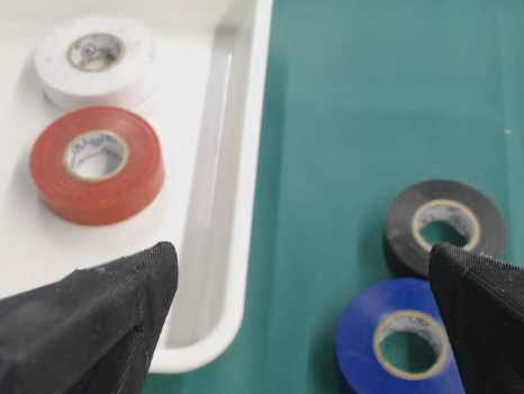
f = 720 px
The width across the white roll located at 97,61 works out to 7.5 centimetres.
